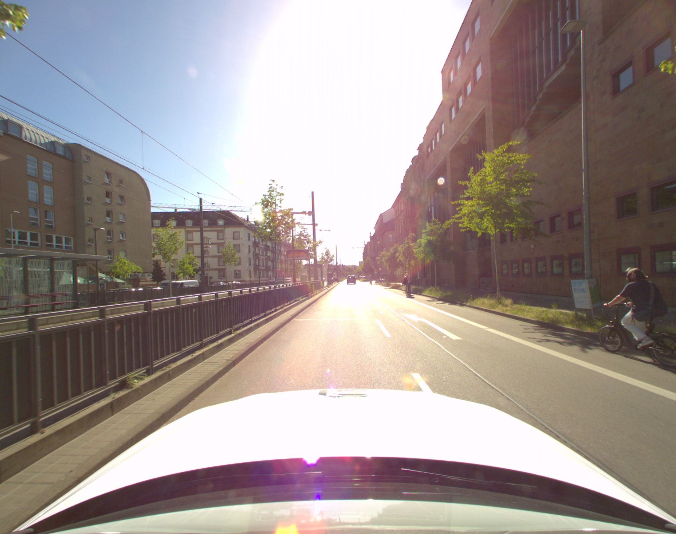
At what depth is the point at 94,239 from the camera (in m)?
17.7

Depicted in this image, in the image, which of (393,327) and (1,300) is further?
(1,300)

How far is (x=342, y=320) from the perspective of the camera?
1055 centimetres

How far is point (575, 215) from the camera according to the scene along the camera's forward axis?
14769 mm

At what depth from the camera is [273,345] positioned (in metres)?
6.62

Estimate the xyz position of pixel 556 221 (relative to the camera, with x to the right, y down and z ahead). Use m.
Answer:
(10.61, -2.16, 14.51)

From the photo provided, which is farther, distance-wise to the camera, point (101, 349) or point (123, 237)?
point (123, 237)

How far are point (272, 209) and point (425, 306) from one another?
29.5 feet

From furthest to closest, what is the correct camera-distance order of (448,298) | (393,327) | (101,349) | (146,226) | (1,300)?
(146,226), (448,298), (1,300), (393,327), (101,349)

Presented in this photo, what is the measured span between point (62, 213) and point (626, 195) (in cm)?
5091

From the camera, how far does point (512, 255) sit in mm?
17991

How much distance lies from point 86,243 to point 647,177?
51508 millimetres

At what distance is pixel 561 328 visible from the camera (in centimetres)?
831

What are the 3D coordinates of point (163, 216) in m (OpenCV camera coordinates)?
(-44.21, -12.56, 76.40)

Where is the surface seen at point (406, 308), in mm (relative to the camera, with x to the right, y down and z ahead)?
(3315, 1966, 14205)

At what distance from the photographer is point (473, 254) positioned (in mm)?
26141

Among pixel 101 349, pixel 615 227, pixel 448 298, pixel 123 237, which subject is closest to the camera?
pixel 101 349

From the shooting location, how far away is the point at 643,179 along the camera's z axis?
32.3 ft

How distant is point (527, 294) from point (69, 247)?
160ft

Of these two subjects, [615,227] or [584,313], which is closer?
[584,313]

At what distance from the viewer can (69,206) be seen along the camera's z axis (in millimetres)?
37433

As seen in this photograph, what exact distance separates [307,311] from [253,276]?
226ft

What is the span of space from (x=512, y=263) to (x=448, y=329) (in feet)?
39.8
